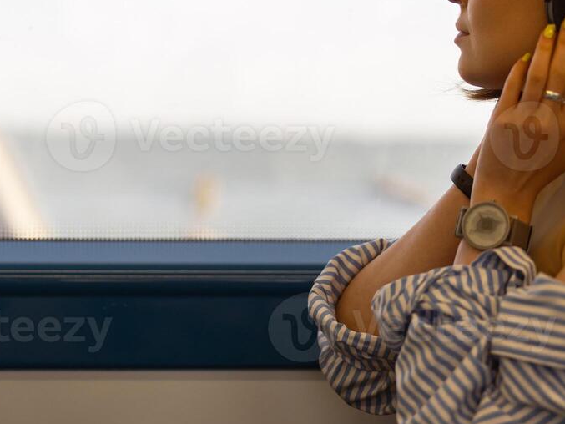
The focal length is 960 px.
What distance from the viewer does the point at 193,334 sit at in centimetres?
138

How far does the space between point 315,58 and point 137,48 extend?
0.28m

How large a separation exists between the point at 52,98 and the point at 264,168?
353mm

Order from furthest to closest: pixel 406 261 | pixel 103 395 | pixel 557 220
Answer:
pixel 103 395 > pixel 406 261 > pixel 557 220

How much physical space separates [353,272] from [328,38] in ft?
1.57

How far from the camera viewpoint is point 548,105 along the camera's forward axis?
939 mm

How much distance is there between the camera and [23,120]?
1560mm

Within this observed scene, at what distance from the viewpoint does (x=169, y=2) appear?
1.53 m

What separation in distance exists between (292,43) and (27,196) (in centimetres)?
49

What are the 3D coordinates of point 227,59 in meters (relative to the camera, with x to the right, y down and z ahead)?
(-0.09, -0.24, 1.54)

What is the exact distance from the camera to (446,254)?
3.89 ft

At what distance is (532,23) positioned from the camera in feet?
3.29

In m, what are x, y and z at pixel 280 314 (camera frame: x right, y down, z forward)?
(0.00, 0.14, 1.37)

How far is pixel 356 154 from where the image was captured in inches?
61.1

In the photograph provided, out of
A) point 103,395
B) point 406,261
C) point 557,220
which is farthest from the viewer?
point 103,395

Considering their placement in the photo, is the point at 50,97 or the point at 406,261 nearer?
the point at 406,261

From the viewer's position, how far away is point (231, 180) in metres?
1.55

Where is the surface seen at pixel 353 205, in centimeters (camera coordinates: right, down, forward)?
(12, -1, 156)

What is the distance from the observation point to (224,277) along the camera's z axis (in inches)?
53.5

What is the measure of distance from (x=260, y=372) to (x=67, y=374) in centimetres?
27

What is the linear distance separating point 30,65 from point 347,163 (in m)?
0.53

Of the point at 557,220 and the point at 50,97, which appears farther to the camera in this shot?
the point at 50,97

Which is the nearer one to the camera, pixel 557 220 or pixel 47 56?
pixel 557 220
